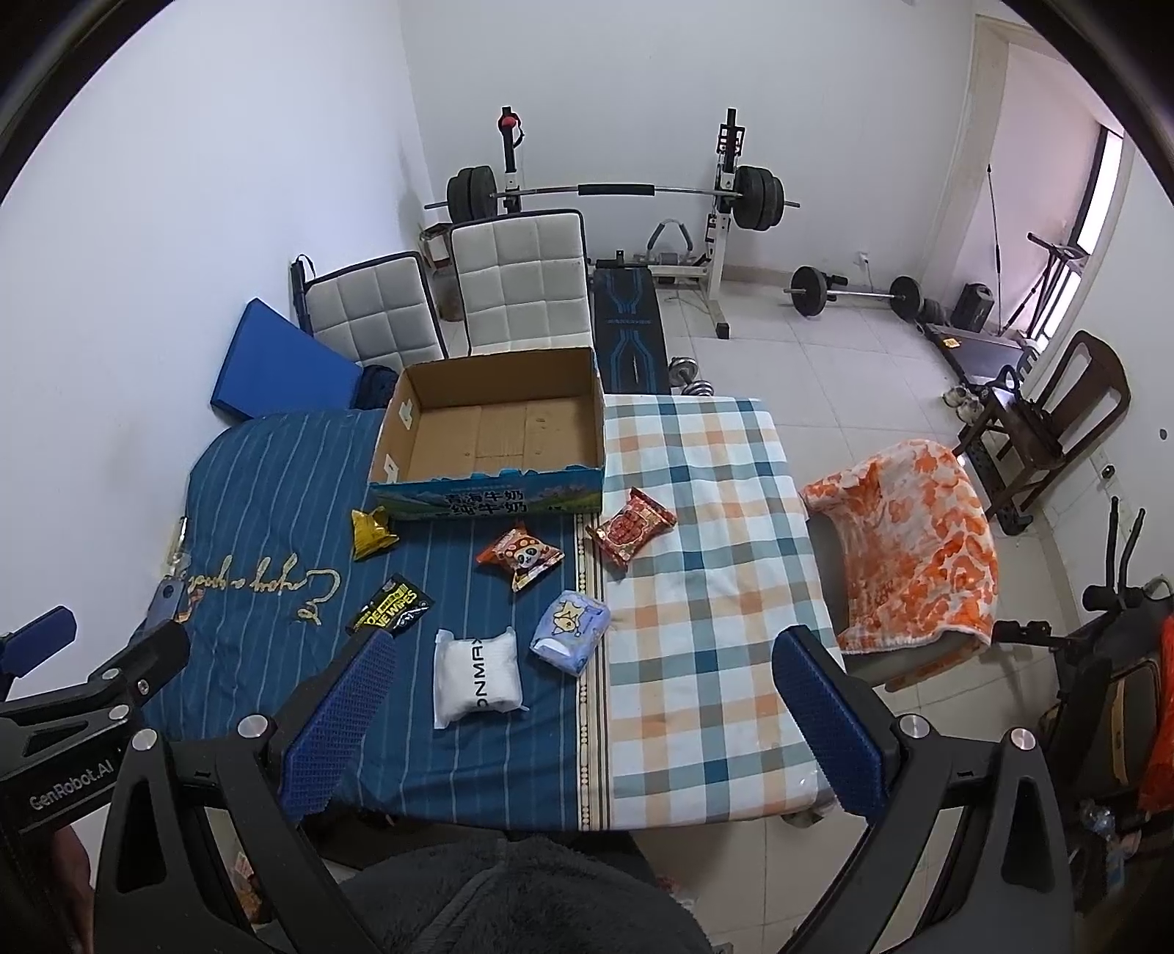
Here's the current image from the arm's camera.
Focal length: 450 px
Input: Splitting the image down the middle, would the left piece hold more or less of the yellow pouch than the right piece?
Output: more
Input: Pushing the pale blue tissue pack at (571, 632) in a straight line until it touches the yellow pouch: which way does the pale blue tissue pack at (571, 632) travel in the camera's view, left or right?
Output: left
